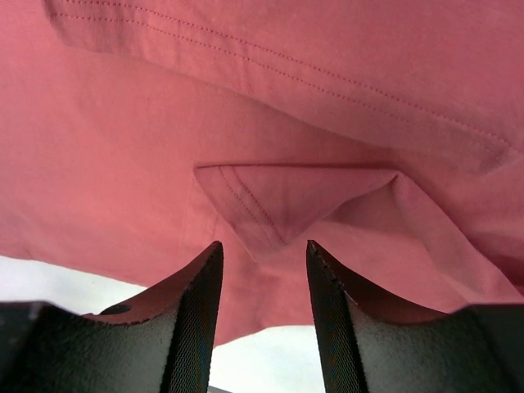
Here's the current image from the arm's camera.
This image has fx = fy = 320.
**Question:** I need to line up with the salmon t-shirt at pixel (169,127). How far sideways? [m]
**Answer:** Probably 0.049 metres left.

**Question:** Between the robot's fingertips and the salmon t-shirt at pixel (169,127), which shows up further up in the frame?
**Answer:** In the frame, the salmon t-shirt at pixel (169,127) appears further up.

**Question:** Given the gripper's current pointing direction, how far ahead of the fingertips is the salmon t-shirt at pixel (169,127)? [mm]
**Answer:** Around 53 millimetres to go.

